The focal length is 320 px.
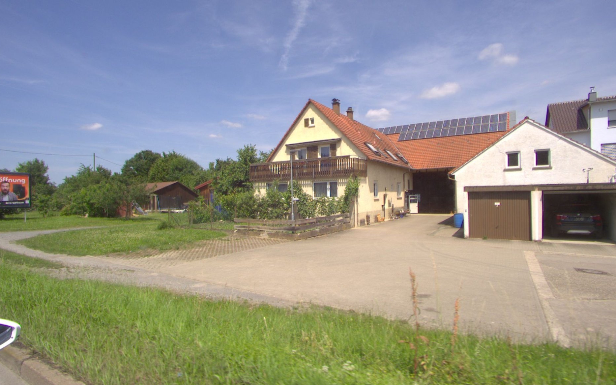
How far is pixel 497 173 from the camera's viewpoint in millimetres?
20572

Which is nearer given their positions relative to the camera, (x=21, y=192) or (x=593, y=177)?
(x=593, y=177)

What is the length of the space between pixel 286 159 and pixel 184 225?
385 inches

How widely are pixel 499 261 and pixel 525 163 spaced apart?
1210cm

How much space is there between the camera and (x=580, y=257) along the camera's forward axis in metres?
11.7

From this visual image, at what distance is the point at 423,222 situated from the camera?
2571cm

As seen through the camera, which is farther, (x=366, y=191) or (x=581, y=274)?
(x=366, y=191)

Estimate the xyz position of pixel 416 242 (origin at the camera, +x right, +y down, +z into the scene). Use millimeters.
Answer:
(5025, 2248, 15038)

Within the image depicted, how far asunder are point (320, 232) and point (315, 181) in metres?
6.45

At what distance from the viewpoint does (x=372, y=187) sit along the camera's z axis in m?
24.5

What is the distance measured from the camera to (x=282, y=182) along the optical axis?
2477 cm

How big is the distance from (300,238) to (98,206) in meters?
26.2

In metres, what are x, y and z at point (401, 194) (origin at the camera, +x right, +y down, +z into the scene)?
(9.03, 0.17, 31.38)

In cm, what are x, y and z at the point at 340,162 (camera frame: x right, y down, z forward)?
(242, -216, 2431)

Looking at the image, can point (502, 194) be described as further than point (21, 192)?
No

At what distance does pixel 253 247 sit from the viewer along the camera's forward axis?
43.6 ft

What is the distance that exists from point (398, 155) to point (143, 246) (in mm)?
26106

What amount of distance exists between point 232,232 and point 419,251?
9866 mm

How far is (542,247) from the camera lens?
44.4 feet

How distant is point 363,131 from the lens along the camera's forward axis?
101ft

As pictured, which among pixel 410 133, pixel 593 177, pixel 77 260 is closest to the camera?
pixel 77 260

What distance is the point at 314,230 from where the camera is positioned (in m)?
17.0

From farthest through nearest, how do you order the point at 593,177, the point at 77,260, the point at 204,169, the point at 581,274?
1. the point at 204,169
2. the point at 593,177
3. the point at 77,260
4. the point at 581,274
